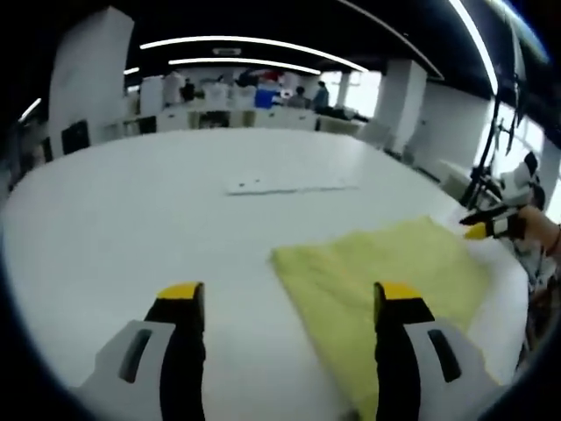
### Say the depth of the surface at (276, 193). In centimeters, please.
33.9 cm

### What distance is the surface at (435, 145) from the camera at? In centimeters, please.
299.1 cm

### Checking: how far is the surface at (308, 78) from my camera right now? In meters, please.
5.102 m

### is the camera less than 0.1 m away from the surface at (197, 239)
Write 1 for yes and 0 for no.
0

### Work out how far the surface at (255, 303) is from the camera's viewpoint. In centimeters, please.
15.7 cm

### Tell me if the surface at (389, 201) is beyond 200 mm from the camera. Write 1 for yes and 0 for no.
1

